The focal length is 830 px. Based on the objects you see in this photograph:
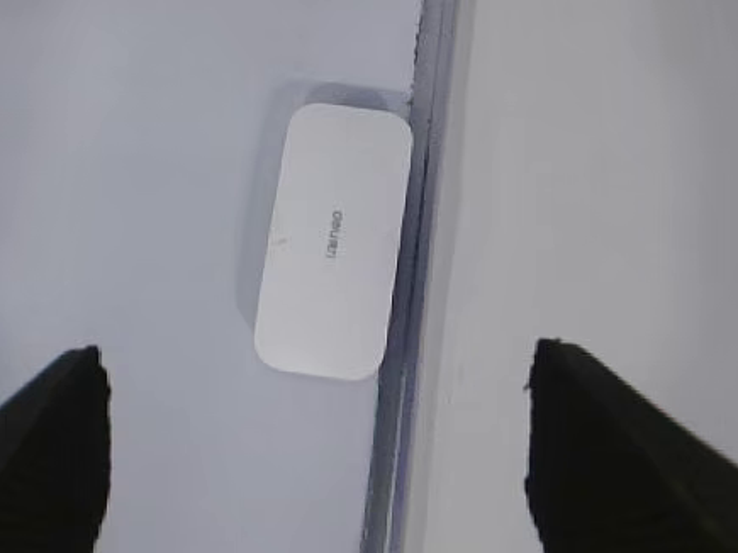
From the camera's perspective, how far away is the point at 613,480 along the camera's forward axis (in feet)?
0.311

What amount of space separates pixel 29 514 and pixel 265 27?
1.236 feet

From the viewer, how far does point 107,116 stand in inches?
16.75

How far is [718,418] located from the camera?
414mm

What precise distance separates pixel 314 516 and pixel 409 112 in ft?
0.672

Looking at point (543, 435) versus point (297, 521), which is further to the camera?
point (297, 521)

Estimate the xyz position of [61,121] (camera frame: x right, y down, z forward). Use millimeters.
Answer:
(-161, -81, 424)

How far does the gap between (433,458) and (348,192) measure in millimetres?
134

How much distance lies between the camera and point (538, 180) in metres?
0.426

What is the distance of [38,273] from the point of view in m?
0.414

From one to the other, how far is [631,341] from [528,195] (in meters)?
0.087

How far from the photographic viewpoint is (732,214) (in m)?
0.426

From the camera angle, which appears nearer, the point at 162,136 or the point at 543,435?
the point at 543,435

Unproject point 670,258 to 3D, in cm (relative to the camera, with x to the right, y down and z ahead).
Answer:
(14.9, -0.9, 42.3)

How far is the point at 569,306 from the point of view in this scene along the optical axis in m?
0.419

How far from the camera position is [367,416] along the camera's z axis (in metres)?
0.405

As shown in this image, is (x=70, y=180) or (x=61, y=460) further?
(x=70, y=180)

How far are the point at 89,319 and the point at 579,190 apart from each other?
0.836 feet

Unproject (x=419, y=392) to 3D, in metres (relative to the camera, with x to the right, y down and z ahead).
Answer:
(0.025, 0.056, 0.413)

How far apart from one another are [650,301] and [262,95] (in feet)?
0.724

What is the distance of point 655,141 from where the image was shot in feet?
1.411
